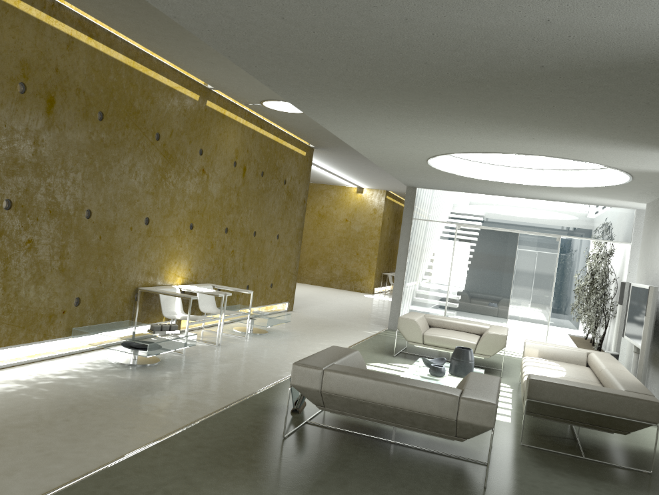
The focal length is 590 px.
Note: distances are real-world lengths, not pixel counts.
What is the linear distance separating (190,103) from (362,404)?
4.83 metres

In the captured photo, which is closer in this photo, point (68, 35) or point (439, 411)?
point (439, 411)

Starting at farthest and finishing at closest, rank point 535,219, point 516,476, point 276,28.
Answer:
point 535,219 → point 516,476 → point 276,28

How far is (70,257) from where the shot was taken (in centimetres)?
582

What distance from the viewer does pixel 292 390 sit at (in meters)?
5.12

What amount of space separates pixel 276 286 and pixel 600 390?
6947 mm

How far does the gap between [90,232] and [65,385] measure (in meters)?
1.71

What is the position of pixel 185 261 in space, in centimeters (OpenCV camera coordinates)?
(-192, 19, 786)

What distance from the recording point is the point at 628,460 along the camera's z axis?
4981mm

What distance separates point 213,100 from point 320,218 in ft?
36.9

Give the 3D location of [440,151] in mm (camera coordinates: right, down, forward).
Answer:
(1293, -1118, 6917)

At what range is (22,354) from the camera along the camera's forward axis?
5.45 meters

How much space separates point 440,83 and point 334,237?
1487 cm

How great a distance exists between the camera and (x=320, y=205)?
19152 mm

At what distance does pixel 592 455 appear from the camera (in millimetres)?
4975

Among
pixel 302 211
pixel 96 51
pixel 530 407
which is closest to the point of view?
pixel 530 407

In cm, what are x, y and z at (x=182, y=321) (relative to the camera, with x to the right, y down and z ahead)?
(-200, 101, 806)

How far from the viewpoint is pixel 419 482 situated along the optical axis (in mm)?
3900

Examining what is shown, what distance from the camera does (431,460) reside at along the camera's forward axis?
4.35 meters

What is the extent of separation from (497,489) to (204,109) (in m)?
5.87

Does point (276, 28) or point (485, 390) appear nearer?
point (276, 28)

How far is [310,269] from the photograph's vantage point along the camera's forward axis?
63.0 ft

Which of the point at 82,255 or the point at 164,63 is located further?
the point at 164,63
